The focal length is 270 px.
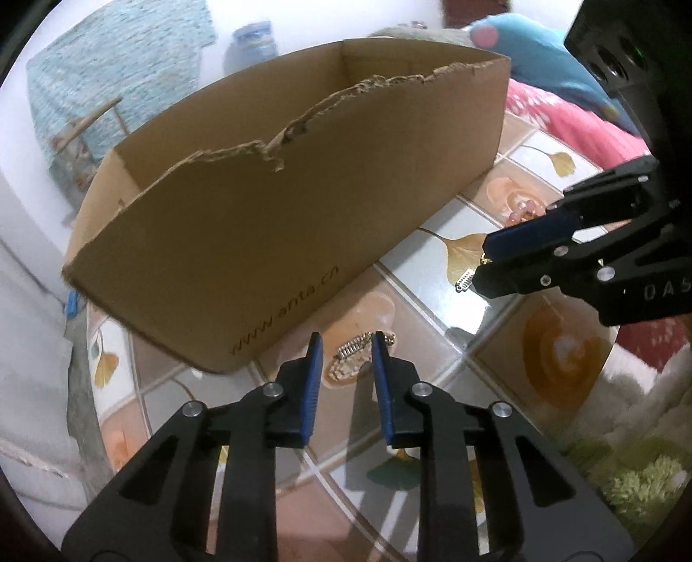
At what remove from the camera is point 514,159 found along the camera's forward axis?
22.0 cm

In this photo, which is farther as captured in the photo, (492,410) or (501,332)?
(501,332)

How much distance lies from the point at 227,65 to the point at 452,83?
1874 mm

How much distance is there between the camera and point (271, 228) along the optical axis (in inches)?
3.77

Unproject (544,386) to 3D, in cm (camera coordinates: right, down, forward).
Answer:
(10.8, 6.1, 10.7)

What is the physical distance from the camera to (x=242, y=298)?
108 mm

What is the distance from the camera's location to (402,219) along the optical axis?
162 millimetres

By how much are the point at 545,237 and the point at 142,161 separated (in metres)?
0.329

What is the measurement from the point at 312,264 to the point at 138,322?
84mm

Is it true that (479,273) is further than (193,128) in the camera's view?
No

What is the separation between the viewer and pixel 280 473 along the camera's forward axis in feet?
0.343

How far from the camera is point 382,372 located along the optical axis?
0.091m

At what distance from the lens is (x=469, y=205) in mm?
193

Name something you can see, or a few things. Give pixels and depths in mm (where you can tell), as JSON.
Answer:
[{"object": "green shaggy rug", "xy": [639, 471]}, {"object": "open cardboard box", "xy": [267, 225], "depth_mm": 93}]

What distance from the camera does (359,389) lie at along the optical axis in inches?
5.04

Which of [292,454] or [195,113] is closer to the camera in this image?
[292,454]

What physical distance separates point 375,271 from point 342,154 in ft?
0.287

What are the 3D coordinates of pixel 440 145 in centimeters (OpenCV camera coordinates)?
(5.5, -7.7, 13.8)
